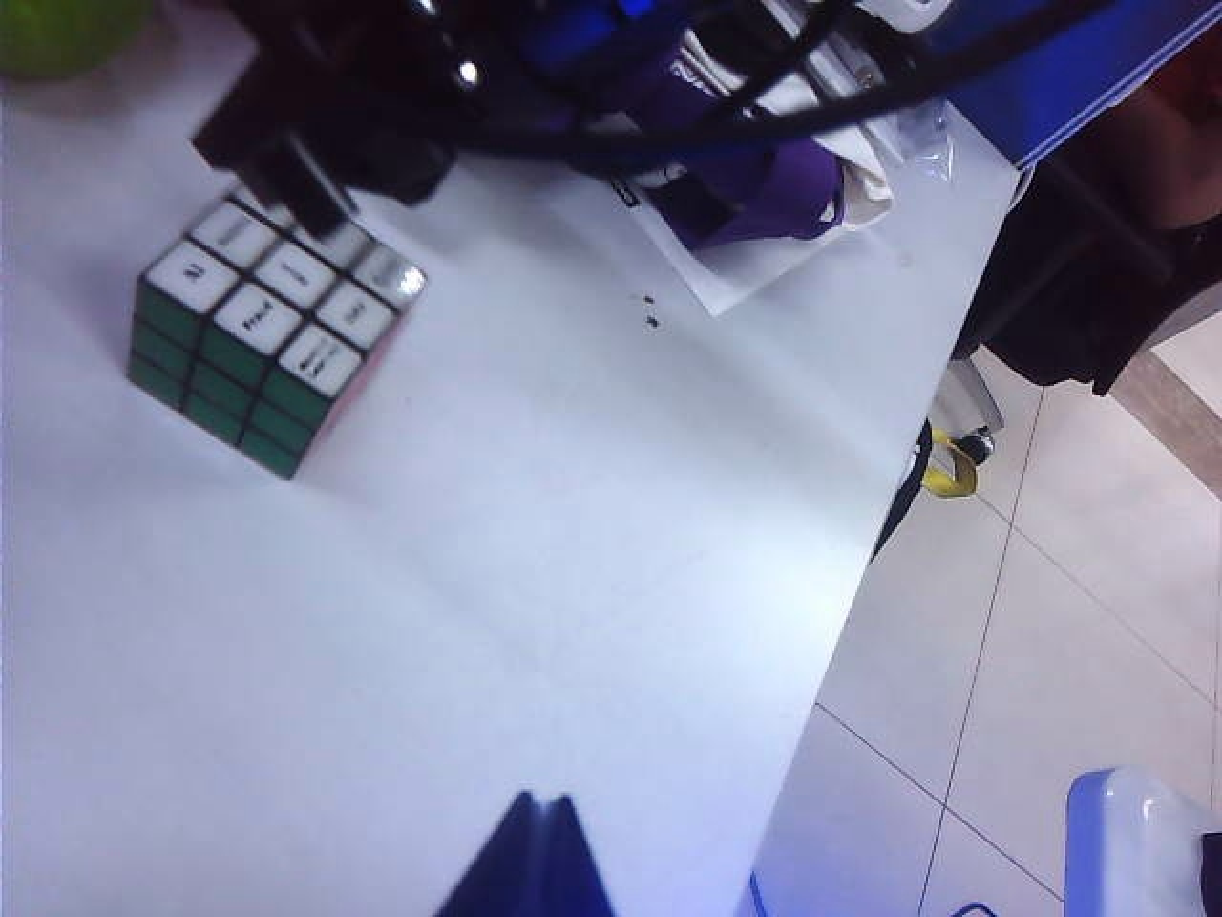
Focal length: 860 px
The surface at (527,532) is 0.000 metres above the work surface.
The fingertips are 0.178 metres off the work surface.
